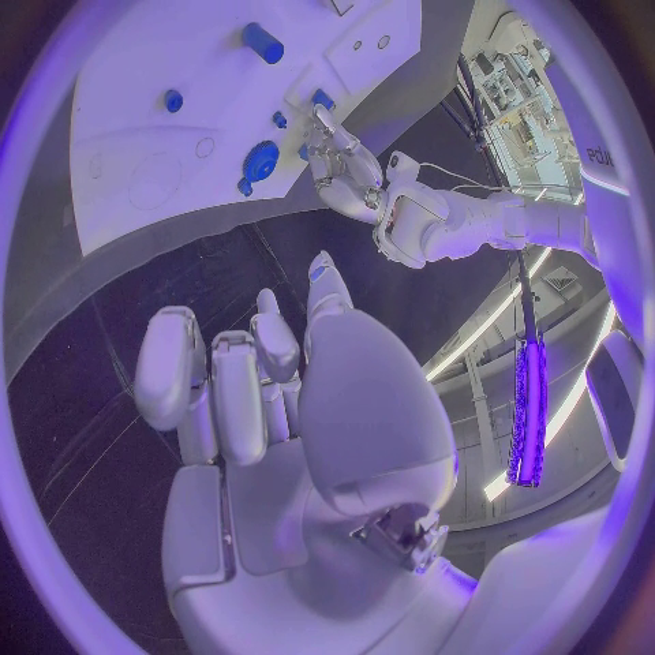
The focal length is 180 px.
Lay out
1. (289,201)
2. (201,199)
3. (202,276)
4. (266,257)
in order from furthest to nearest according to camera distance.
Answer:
(266,257) > (202,276) > (289,201) > (201,199)

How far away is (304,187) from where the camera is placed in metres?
0.44

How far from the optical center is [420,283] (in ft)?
3.37

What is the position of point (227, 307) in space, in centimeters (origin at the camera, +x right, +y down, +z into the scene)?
(-43.2, -7.2, 77.7)

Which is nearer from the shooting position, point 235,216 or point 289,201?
point 235,216

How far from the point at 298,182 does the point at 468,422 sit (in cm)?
309.7

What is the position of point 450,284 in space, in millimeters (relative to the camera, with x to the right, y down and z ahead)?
(841, -223, 1008)

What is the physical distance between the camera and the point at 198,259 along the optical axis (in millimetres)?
703

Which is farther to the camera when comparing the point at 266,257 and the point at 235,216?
the point at 266,257

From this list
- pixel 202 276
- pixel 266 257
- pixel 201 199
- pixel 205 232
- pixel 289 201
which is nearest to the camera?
pixel 201 199

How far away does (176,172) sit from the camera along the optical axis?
137 millimetres

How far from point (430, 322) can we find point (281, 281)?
0.98 metres

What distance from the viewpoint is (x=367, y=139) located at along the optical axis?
1.321 feet

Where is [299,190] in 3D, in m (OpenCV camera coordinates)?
(-0.057, -0.287, 0.429)

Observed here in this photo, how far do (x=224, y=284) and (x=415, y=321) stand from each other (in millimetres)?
1129

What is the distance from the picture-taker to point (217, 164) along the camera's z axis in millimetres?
177

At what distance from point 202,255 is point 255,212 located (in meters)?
0.54

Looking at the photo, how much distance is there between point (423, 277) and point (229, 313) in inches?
43.00

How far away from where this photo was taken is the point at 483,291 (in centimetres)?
100.1

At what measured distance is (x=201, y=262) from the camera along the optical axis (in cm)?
71.3

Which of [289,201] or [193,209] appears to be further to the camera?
[289,201]

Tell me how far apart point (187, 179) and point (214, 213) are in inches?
4.03

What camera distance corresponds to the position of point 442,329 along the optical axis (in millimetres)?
1115
